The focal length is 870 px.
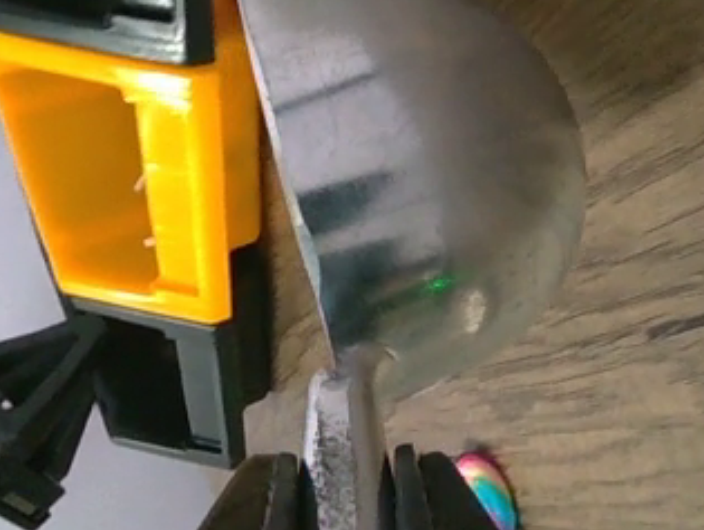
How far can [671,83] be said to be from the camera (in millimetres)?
125

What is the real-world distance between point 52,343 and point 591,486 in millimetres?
324

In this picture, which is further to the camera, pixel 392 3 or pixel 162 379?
pixel 162 379

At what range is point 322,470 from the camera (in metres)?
0.082

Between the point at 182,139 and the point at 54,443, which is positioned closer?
the point at 182,139

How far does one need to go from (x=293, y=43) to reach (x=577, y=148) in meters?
0.040

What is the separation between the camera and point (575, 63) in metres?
0.143

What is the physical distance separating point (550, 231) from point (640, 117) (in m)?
0.039

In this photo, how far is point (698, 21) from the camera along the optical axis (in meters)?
0.116

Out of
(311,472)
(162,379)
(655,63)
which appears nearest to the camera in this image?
(311,472)

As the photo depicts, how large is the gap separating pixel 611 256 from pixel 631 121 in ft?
0.088

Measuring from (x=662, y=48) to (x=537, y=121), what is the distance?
0.032 meters

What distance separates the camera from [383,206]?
98mm

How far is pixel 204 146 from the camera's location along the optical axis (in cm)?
27.1

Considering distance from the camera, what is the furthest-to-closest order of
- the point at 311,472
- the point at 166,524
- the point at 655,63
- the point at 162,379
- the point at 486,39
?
the point at 166,524, the point at 162,379, the point at 655,63, the point at 486,39, the point at 311,472

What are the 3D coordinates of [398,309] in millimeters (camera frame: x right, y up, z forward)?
(5, -5, 99)

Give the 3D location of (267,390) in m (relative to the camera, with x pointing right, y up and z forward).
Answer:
(-0.041, -0.059, 0.423)

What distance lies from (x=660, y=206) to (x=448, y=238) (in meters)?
0.054

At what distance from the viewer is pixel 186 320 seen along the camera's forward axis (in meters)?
0.334

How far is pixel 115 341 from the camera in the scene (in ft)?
1.444

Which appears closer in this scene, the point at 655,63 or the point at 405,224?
the point at 405,224

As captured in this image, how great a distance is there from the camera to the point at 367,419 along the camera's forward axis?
0.279ft

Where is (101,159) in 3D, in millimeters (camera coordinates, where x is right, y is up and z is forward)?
(-106, 44, 363)
